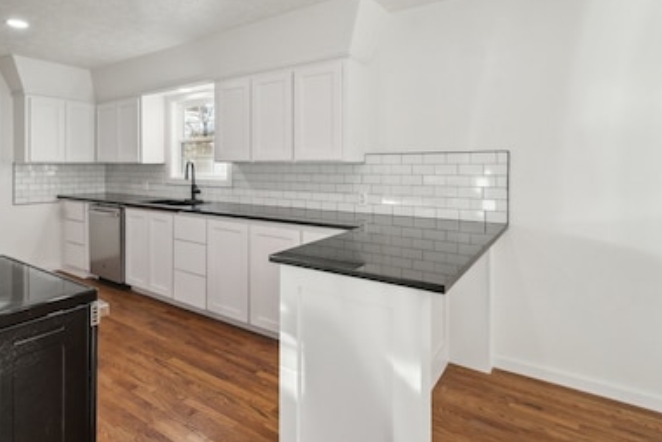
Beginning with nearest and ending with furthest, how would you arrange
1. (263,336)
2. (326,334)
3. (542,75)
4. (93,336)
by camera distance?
(93,336), (326,334), (542,75), (263,336)

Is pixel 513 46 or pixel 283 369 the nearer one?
pixel 283 369

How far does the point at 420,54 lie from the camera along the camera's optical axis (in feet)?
9.71

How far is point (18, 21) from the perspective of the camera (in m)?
2.71

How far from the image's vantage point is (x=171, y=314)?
3548 mm

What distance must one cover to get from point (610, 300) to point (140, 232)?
3.62 metres

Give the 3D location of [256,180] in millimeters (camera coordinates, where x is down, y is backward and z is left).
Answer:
(-406, -3834, 740)

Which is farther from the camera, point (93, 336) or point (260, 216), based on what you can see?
point (260, 216)

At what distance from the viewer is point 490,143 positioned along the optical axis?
283cm

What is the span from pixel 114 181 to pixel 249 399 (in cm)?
389

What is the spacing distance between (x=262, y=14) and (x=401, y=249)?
6.91ft

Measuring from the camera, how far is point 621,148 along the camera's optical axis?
253 cm

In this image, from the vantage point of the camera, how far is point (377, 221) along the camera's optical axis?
2.96 meters

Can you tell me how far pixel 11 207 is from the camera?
13.6ft

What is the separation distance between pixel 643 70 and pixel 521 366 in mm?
1843

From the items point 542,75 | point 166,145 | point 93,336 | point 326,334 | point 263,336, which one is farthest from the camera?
point 166,145

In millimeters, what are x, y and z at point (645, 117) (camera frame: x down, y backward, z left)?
(-588, -2462, -1651)

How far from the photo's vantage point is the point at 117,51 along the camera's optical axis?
3.67 metres

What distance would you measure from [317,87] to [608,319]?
2.24m

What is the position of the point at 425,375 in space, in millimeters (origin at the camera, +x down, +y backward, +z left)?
(497, -1528, -290)

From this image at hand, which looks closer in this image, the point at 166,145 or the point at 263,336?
the point at 263,336

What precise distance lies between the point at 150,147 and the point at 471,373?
3.64 metres

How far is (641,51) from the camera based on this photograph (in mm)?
2418
